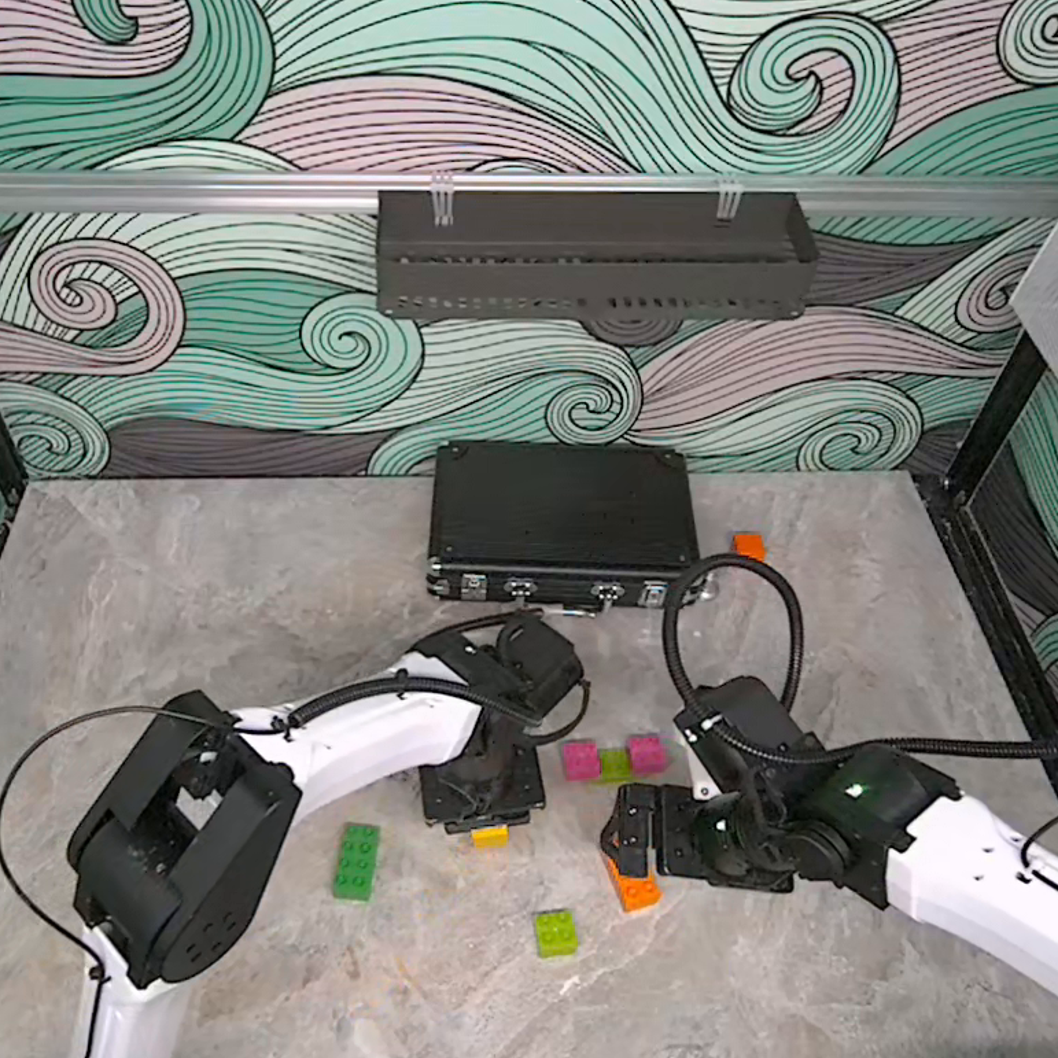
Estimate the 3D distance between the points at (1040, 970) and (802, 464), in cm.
85.4
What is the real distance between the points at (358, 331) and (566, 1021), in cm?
73.7
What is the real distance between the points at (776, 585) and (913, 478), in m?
0.629
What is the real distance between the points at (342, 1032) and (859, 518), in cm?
82.4
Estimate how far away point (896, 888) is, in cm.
55.1
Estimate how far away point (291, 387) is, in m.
1.183
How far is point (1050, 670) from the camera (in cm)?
111.2
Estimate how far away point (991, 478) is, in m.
1.234
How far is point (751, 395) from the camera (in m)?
1.198
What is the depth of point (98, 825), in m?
0.535
